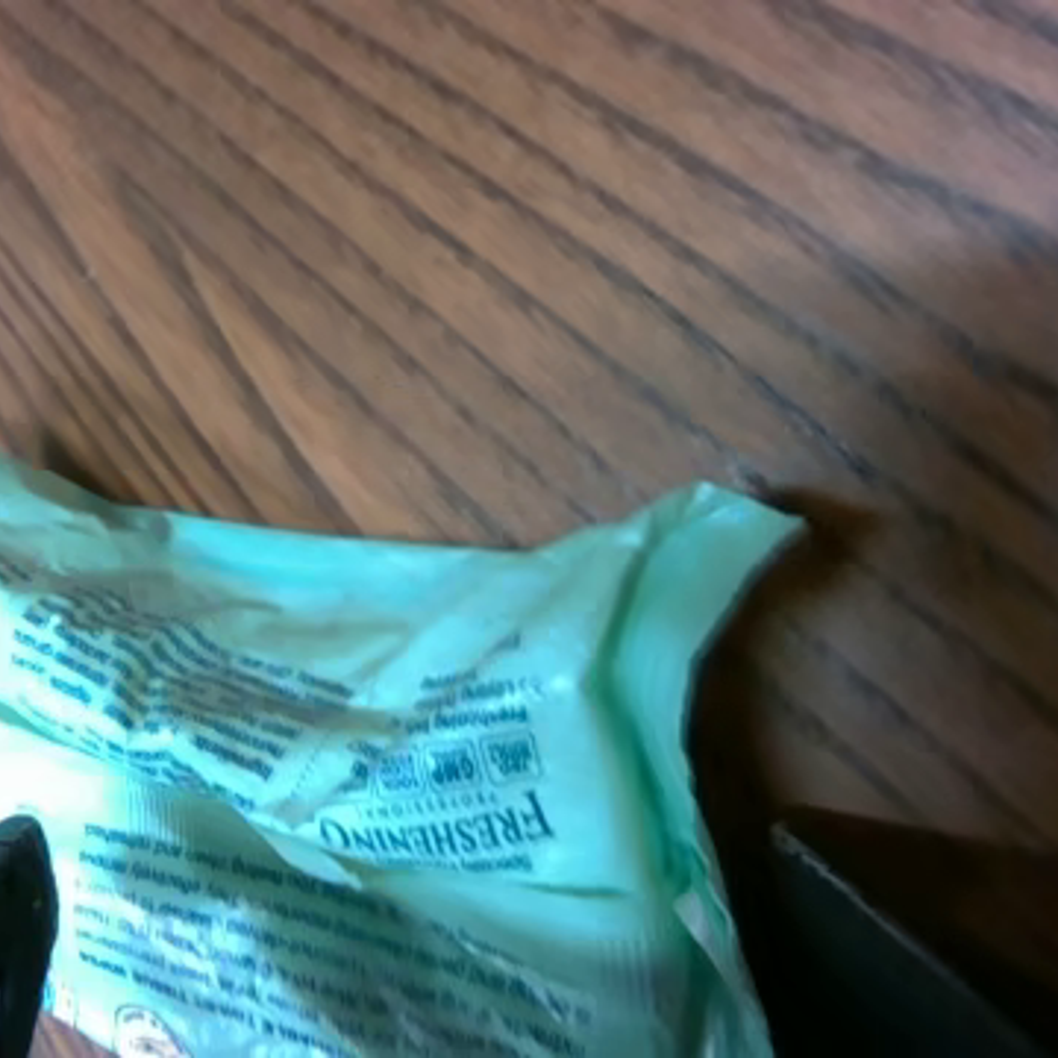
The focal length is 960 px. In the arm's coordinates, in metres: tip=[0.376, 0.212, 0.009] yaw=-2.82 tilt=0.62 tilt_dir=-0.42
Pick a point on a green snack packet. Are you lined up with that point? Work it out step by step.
Green snack packet: at (333, 736)
Spot straight below the gripper: (398, 874)
Error right in the picture ≈ -0.004 m
Error up in the picture ≈ 0.015 m
Picture right, in the arm's axes = (cos(yaw), sin(yaw)) = (cos(-2.82), sin(-2.82)) = (-0.949, -0.316)
Picture up, in the arm's axes = (-sin(yaw), cos(yaw)) = (0.316, -0.949)
Move = error right * picture right + error up * picture up = -0.004 * (-0.949, -0.316) + 0.015 * (0.316, -0.949) = (0.009, -0.013) m
New position = tip + move = (0.376, 0.212) + (0.009, -0.013) = (0.385, 0.199) m
Distance to move = sqrt(0.009^2 + (-0.013)^2) = 0.016 m
Lined up (within 0.02 m)? 0.016 < 0.02, so yes
